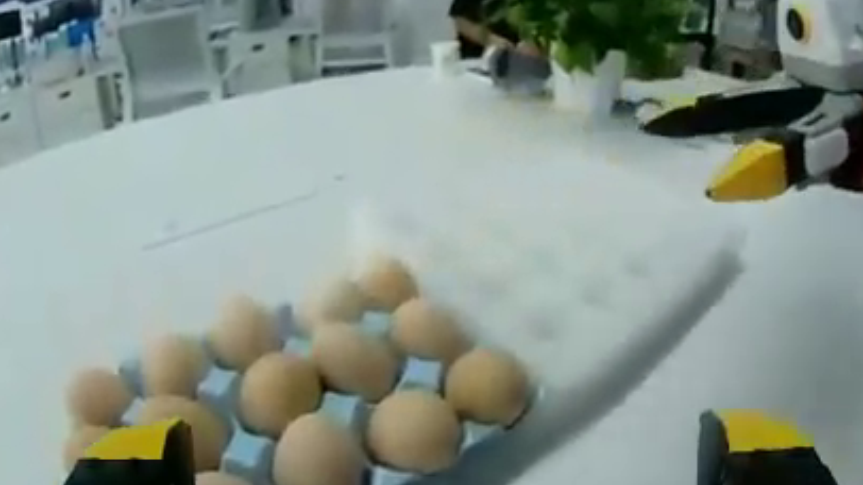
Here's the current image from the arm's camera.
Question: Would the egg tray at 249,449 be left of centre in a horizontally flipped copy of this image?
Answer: No.

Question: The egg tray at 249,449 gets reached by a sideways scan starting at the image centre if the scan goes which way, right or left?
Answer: Left.

